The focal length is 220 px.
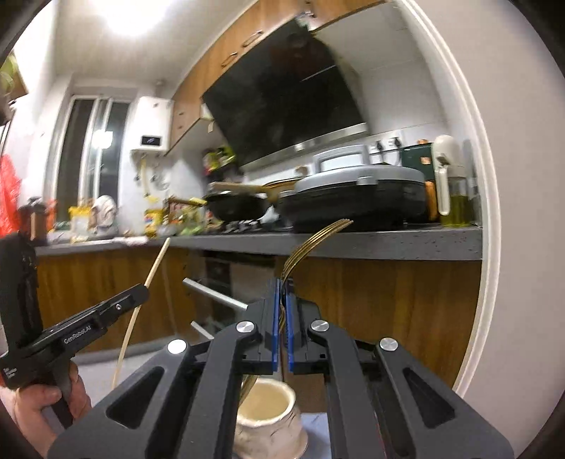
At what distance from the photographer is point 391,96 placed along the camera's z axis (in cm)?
74.1

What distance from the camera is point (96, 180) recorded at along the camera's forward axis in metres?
1.403

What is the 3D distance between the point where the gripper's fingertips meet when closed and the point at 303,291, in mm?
344

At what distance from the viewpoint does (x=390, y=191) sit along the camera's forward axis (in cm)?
31.2

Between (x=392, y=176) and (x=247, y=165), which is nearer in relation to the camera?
(x=392, y=176)

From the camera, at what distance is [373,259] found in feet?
1.043

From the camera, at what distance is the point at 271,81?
0.877 m

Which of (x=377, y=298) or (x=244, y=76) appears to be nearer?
(x=377, y=298)

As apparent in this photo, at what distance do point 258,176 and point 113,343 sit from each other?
1.494 meters

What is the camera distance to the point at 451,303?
0.791ft

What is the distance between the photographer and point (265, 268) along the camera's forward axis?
54.2cm

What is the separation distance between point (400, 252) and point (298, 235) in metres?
0.200

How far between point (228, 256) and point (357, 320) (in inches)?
18.30

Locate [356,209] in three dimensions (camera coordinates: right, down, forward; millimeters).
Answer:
(120, -35, 326)

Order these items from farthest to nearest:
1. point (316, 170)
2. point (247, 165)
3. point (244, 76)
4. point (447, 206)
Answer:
point (247, 165)
point (244, 76)
point (316, 170)
point (447, 206)

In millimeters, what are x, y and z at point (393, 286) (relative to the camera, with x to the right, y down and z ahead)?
(186, 91, 315)

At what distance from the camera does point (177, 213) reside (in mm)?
1585

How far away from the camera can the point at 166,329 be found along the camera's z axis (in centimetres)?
123.7

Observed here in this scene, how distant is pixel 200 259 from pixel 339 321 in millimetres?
612

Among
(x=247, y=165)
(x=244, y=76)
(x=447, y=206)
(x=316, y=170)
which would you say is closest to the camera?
(x=447, y=206)

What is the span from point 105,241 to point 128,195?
2.280ft

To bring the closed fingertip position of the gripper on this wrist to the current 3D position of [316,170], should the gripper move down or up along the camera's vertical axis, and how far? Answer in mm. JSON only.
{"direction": "up", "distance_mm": 172}

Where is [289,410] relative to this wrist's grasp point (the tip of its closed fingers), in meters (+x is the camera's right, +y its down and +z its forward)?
(0.009, 0.151, 0.041)

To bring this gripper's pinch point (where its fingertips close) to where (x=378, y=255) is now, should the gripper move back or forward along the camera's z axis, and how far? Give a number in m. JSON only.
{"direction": "forward", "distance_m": 0.180}

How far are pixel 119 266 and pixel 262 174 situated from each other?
3.567 ft

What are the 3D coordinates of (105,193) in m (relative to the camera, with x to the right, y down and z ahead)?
(-1.565, -0.341, 1.461)

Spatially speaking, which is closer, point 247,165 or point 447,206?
point 447,206
